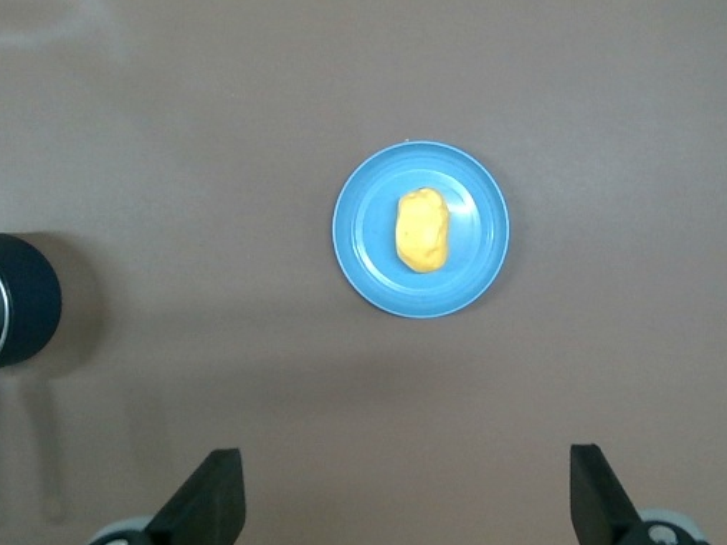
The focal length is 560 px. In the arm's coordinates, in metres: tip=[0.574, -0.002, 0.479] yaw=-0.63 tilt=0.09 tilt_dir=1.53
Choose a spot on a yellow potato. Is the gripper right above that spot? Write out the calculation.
Yellow potato: at (422, 221)
Where the gripper would land: (452, 288)
Gap right in the image: about -0.028 m
Gap up in the image: about 0.076 m
Image right, in the arm's axes = (cos(yaw), sin(yaw)) = (cos(-0.63), sin(-0.63)) = (0.808, -0.589)
Image up, in the arm's axes = (-sin(yaw), cos(yaw)) = (0.589, 0.808)
Move = gap right * image right + gap up * image up = -0.028 * (0.808, -0.589) + 0.076 * (0.589, 0.808) = (0.022, 0.078) m
Goal = tip + move = (0.574, -0.002) + (0.022, 0.078) = (0.596, 0.076) m
Length of the move = sqrt(0.022^2 + 0.078^2) = 0.081 m
Lined up (within 0.02 m)? 0.081 >= 0.02, so no
